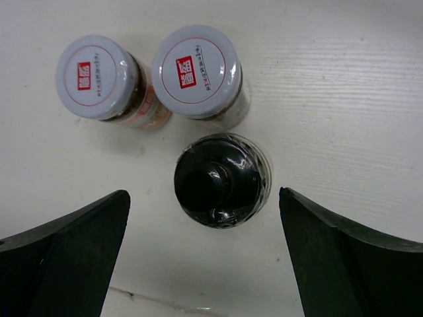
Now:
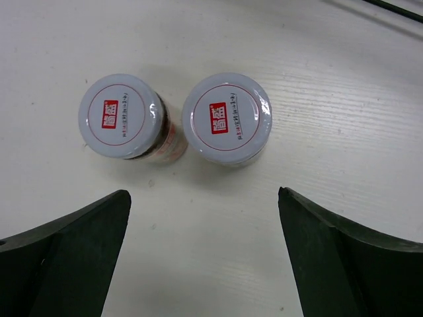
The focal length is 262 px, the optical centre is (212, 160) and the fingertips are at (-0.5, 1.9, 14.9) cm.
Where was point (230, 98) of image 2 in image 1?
[195, 50]
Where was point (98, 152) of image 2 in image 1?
[77, 114]
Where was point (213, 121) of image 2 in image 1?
[181, 75]
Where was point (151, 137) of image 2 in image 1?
[125, 94]
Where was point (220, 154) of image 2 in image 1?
[190, 108]
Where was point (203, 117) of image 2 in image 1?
[171, 72]
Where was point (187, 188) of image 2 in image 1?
[176, 152]
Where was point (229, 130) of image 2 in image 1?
[197, 82]
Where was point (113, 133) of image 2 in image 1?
[89, 94]
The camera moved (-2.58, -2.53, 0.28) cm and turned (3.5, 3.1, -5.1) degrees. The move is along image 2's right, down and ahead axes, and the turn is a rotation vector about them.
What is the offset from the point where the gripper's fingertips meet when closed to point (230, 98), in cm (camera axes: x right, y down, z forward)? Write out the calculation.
Match in image 1: (195, 50)
Lens distortion: small
Without the rotation = (195, 50) rotated by (-3.5, -3.1, 5.1) degrees = (190, 66)
Disparity in x = 190 − 230 = -40 px
Pixels from centre = 190 − 212 = -22 px
Depth = (focal length × move right − pixels from centre × move ahead) ÷ disparity = (262 × (-2.58) − (-22) × 0.28) ÷ (-40) = (-675.96 − (-6.16)) ÷ (-40) = -669.8 ÷ (-40) = 16.7 cm
Right of the camera = (x − centre x) × depth ÷ focal length = (230 − 212) × 16.7 ÷ 262 = 1.1 cm
Down from the camera = (y − centre y) × depth ÷ focal length = (98 − 160) × 16.7 ÷ 262 = -4.0 cm
Offset = (right, down, depth) − fingertips = (1.1, -4.0, 16.7) − (-0.5, 1.9, 14.9) = (1.6, -5.9, 1.8) cm
Between the fingers? no
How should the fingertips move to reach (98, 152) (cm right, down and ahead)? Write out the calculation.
Match in image 1: (77, 114)
Lens distortion: small
Without the rotation = (77, 114) rotated by (-3.5, -3.1, 5.1) degrees = (64, 117)
Disparity in y = 117 − 152 = -35 px
Pixels from centre = 117 − 160 = -43 px
Depth = (focal length × move down − pixels from centre × move ahead) ÷ disparity = (262 × (-2.53) − (-43) × 0.28) ÷ (-35) = (-662.86 − (-12.04)) ÷ (-35) = -650.82 ÷ (-35) = 18.6 cm
Right of the camera = (x − centre x) × depth ÷ focal length = (98 − 212) × 18.6 ÷ 262 = -8.1 cm
Down from the camera = (y − centre y) × depth ÷ focal length = (152 − 160) × 18.6 ÷ 262 = -0.6 cm
Offset = (right, down, depth) − fingertips = (-8.1, -0.6, 18.6) − (-0.5, 1.9, 14.9) = (-7.6, -2.5, 3.7) cm
Between the fingers? no
